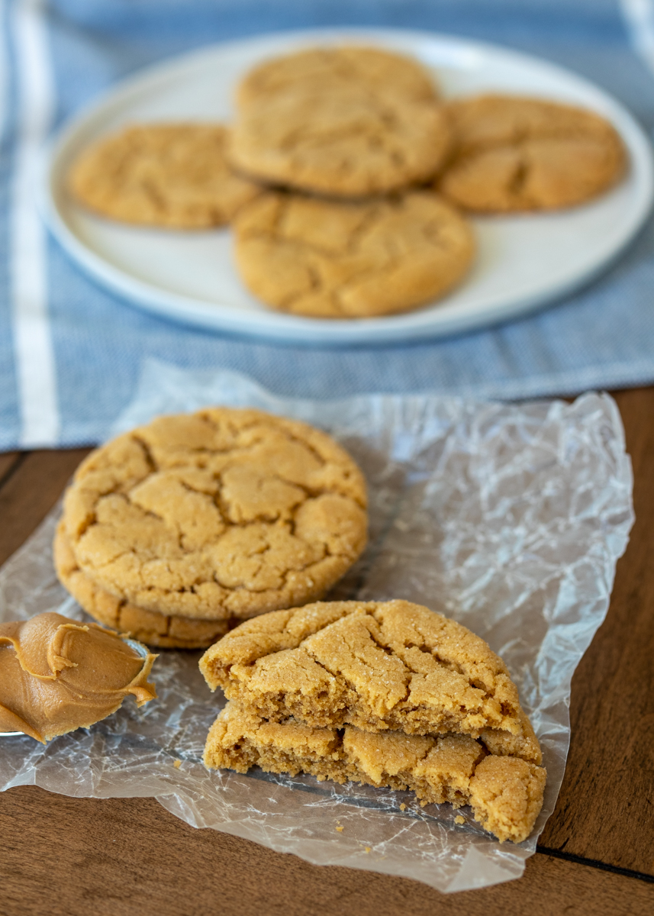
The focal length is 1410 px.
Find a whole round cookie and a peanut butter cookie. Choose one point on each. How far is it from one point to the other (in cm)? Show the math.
Whole round cookie: at (217, 514), depth ≈ 37.0 cm
Peanut butter cookie: at (388, 766), depth ≈ 31.9 cm
Difference across the image ≈ 7.0 cm
Depth difference = 37.0 - 31.9 = 5.1 cm
Distance = √(difference across the image² + depth difference²) = √(7.0² + 5.1²) = 8.7 cm
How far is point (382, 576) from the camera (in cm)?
38.0
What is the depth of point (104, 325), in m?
0.474
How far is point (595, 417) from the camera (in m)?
0.410
